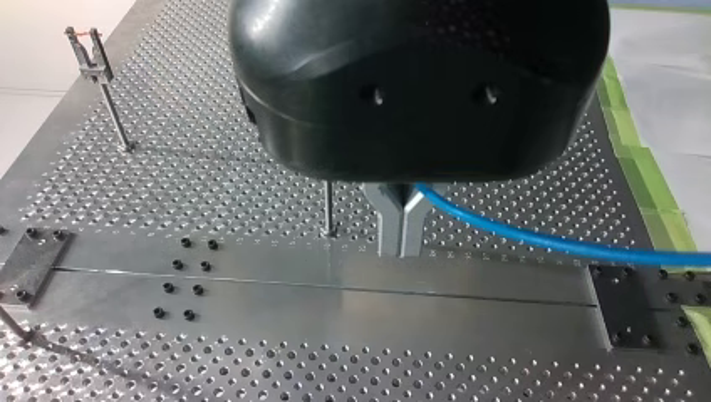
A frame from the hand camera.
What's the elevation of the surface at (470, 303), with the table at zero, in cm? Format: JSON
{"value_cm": 0.0}
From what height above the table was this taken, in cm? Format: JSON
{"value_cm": 45.8}
